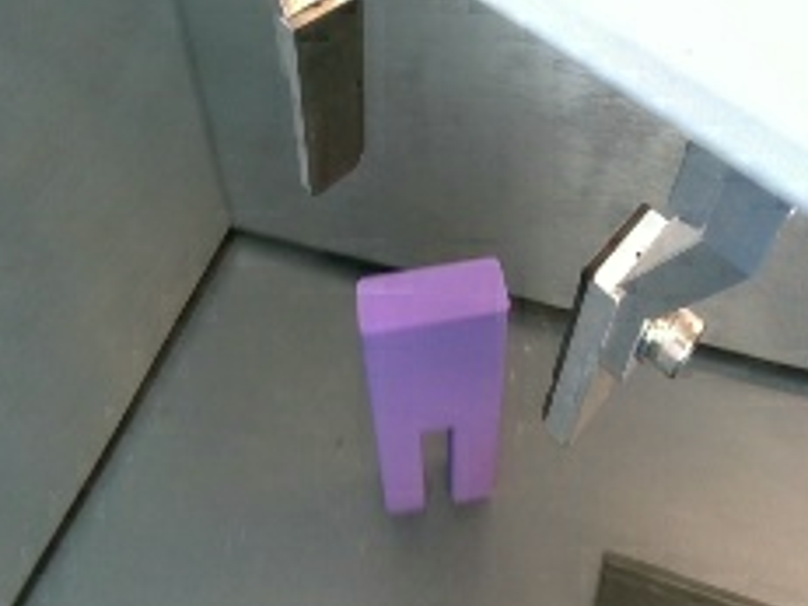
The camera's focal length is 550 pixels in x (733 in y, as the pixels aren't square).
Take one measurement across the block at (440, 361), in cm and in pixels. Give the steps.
Real span ≈ 10.0 cm
Opposite edges: (427, 270), (462, 502)
Span in the image = √((462 - 427)² + (502 - 270)²) = 235 px
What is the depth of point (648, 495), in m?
0.263
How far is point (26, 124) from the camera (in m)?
0.281
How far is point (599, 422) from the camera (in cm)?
28.3
